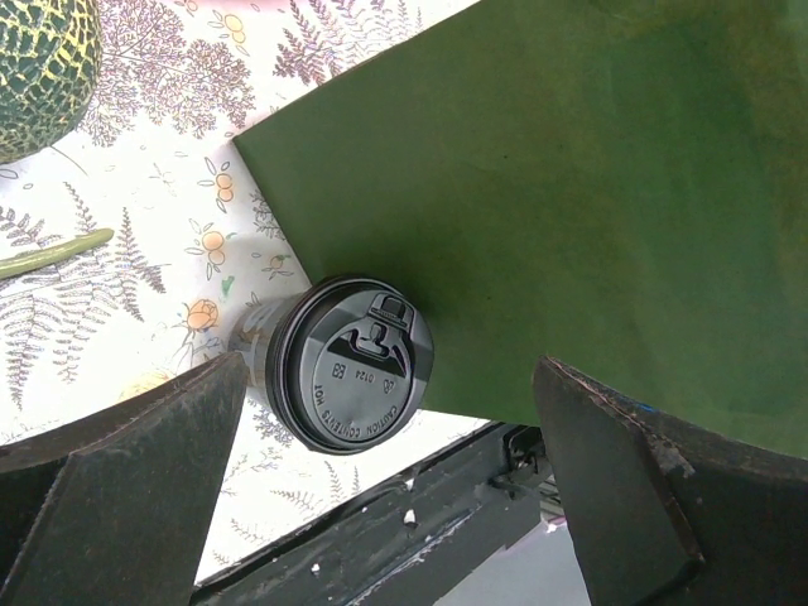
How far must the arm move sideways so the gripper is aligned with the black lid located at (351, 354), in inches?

0.8 inches to the left.

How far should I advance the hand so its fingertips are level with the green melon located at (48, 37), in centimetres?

Approx. 7.9 centimetres.

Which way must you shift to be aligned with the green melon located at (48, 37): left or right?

Left.

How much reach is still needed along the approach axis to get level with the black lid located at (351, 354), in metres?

Approx. 0.051 metres.

